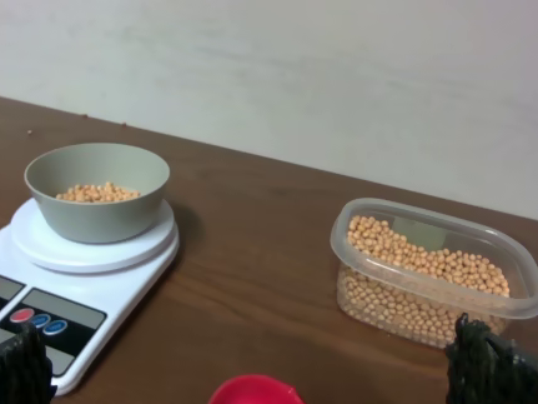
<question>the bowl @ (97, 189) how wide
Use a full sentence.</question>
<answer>To grasp the bowl @ (97, 189), the gripper must open about 9.8 centimeters.</answer>
